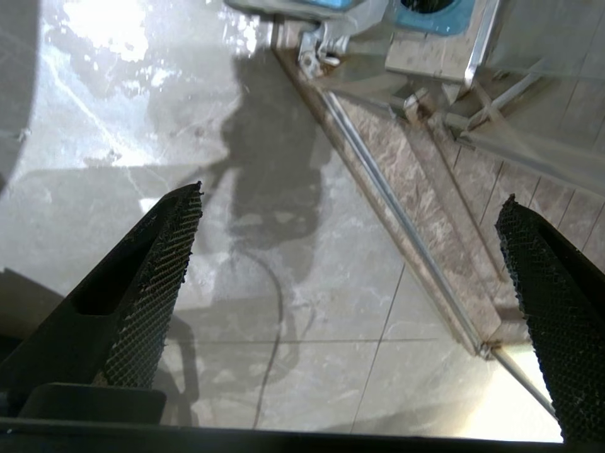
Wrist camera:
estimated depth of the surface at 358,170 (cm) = 52.6
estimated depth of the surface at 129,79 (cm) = 44.2
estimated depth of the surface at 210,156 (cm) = 50.2
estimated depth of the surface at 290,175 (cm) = 54.0
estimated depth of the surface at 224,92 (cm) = 47.7
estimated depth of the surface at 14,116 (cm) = 42.6
